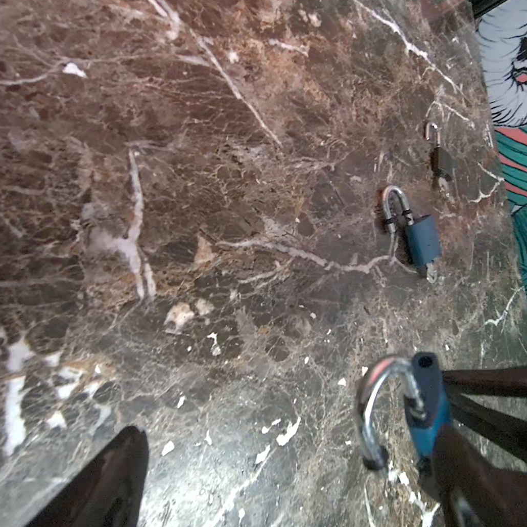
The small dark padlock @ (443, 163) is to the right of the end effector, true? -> yes
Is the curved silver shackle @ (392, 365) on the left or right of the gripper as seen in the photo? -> right
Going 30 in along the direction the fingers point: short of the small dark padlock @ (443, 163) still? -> no
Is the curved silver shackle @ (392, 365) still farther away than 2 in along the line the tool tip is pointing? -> no
